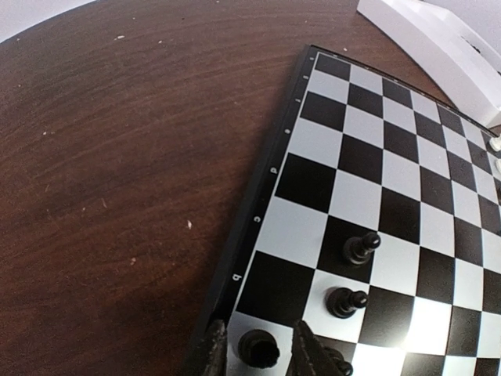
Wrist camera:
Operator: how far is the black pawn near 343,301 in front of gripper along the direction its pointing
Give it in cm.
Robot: 1.8 centimeters.
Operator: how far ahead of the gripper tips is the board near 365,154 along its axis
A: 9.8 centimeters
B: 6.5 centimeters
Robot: A: 9.8 centimeters
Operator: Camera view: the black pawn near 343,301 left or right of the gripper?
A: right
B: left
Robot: A: right
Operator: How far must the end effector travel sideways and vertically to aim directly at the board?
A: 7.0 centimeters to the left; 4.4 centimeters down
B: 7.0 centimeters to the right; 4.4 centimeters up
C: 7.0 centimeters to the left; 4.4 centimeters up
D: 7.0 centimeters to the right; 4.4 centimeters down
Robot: B: 7.0 centimeters to the right; 4.4 centimeters up
